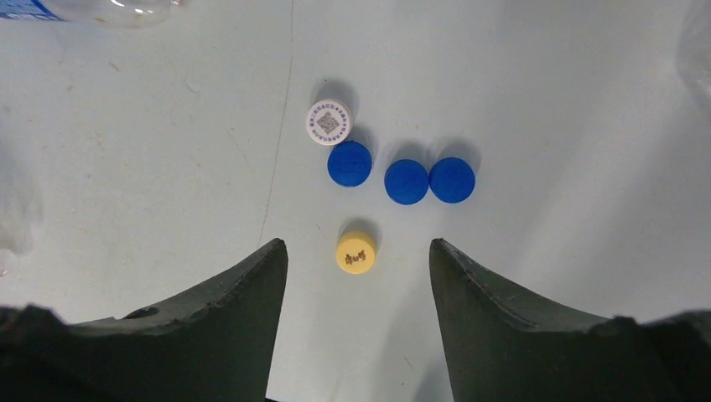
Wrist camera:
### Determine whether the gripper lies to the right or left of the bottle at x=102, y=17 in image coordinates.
right

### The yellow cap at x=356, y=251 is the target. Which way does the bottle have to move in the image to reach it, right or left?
right

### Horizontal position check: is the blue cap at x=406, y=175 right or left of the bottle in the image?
right

